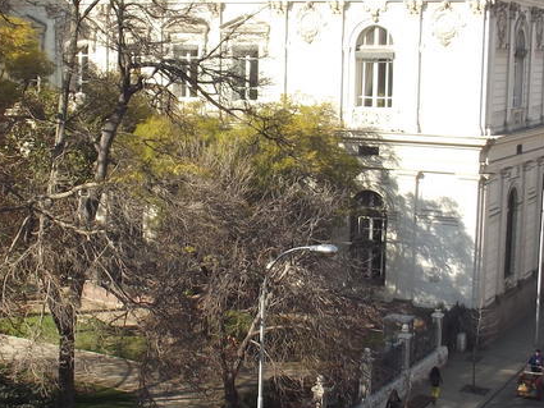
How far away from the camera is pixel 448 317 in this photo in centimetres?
3618

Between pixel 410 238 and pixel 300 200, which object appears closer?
pixel 300 200

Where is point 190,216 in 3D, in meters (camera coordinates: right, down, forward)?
(-1.90, 0.29, 22.81)

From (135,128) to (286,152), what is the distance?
16.9 feet

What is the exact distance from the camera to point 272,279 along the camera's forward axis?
889 inches

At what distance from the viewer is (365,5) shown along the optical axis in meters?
37.4

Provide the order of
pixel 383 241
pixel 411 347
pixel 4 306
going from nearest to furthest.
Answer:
pixel 4 306 → pixel 411 347 → pixel 383 241

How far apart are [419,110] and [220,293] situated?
17099 millimetres

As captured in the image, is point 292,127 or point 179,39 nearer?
point 292,127

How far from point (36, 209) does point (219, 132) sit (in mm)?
13916

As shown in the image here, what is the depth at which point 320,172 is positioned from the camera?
33.3 metres

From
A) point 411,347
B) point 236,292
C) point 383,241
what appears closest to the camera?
point 236,292

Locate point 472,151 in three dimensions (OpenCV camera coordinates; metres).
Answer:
(7.18, -1.90, 36.07)

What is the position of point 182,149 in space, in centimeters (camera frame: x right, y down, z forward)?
(-257, -158, 2812)

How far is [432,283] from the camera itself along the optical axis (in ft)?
122

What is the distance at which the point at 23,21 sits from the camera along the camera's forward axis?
122 feet

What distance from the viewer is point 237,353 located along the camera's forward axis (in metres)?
23.5

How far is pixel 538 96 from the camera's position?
42879 mm

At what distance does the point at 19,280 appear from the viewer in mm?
17940

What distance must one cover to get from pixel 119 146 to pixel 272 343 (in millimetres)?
8407

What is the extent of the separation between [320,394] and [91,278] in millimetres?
9610

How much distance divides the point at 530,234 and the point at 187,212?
24.2m
